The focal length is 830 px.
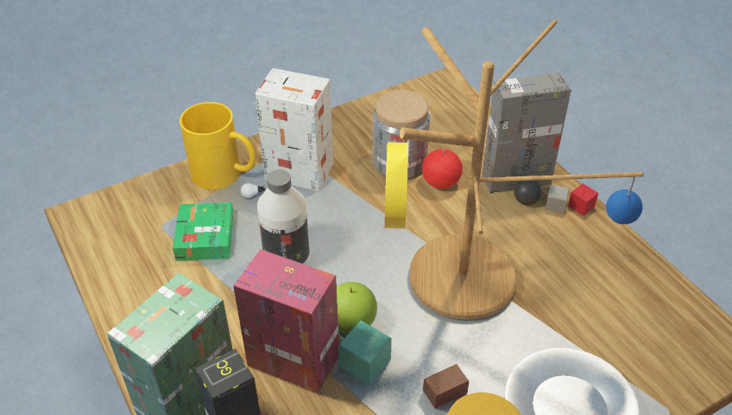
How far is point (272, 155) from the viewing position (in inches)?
48.21

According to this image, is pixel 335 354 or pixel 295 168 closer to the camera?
pixel 335 354

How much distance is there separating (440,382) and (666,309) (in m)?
0.334

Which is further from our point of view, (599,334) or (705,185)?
(705,185)

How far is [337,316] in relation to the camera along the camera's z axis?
3.354ft

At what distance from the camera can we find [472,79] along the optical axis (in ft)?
9.234

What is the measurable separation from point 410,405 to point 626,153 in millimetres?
1774

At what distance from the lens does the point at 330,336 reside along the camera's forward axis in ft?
3.193

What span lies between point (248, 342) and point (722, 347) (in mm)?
593

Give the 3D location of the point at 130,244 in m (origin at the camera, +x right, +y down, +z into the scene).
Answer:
(-0.333, 0.052, 1.172)

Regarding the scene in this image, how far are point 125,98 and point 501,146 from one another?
1874mm

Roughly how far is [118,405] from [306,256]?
1.009 metres

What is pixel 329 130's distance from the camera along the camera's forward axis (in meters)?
1.229

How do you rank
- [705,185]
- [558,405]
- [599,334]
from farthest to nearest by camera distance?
[705,185] > [599,334] > [558,405]

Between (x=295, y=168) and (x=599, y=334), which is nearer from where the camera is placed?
(x=599, y=334)

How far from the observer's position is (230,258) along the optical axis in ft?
3.770

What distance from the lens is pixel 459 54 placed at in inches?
115.15

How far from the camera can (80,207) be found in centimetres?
122.6

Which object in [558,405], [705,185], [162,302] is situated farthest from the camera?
[705,185]

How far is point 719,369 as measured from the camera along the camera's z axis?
1020 mm

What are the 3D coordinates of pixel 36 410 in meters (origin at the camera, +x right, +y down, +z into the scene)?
(-0.759, 0.466, 1.905)

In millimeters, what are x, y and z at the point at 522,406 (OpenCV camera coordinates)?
(184, 233, 970)

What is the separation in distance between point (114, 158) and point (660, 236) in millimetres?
1621
